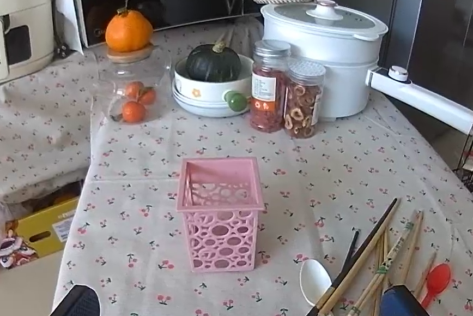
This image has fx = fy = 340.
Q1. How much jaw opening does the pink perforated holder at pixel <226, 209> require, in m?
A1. 0.068

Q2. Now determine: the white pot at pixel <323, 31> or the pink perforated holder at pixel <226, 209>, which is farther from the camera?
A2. white pot

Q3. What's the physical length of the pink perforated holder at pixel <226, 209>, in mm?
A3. 119

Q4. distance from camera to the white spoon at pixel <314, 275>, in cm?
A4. 35.0

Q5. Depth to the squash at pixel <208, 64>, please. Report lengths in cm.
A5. 54.9

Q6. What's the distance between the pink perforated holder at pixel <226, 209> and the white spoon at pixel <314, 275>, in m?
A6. 0.132

